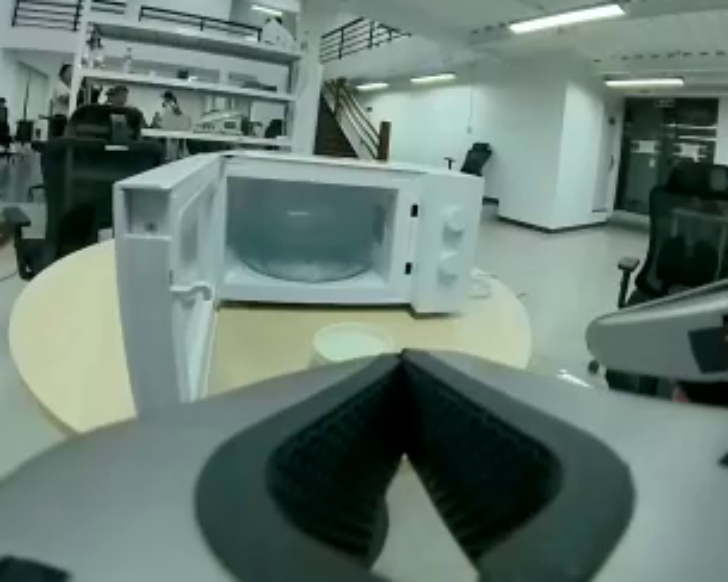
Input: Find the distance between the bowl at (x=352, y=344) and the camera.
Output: Maybe 18.8 inches.
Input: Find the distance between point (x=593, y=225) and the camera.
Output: Maybe 200.4 inches.
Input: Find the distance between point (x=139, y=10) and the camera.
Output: Maybe 80.7 inches.
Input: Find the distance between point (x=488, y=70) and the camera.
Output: Maybe 181.1 inches.
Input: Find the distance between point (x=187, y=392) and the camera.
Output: Maybe 11.2 inches.
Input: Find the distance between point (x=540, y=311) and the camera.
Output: Maybe 105.9 inches.
